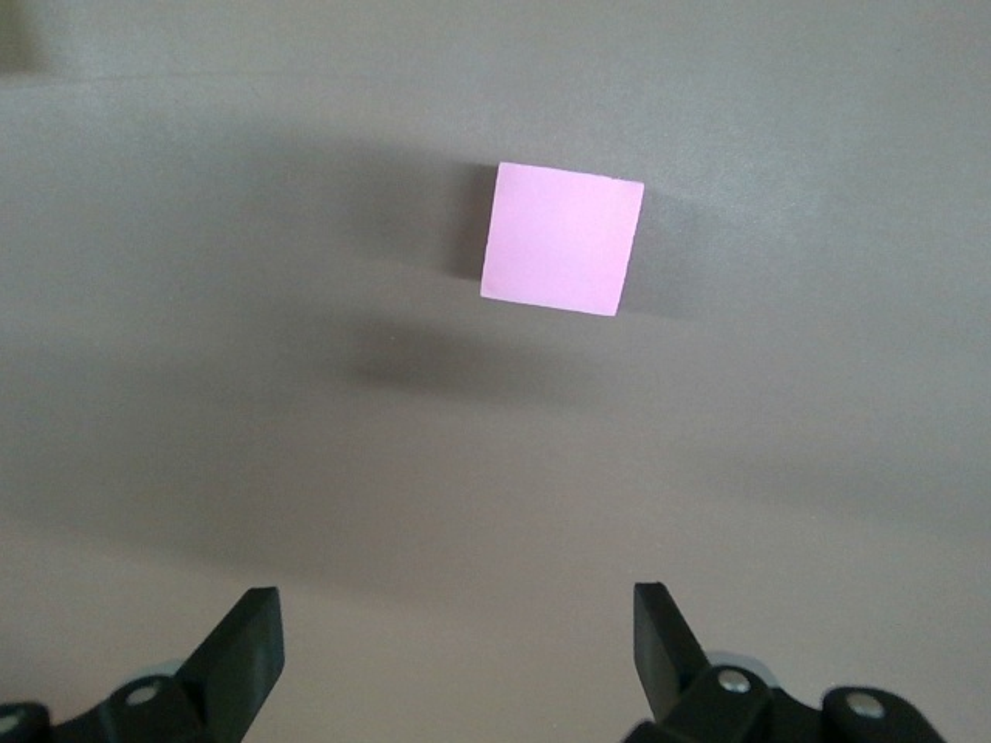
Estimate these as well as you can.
**Question:** Work out how much the end effector should move sideways and vertically to point at the pink block.
**Answer:** I'd say 39 millimeters to the right and 111 millimeters up.

**Question:** What's the camera's distance to the pink block?
**Answer:** About 259 millimeters from the camera.

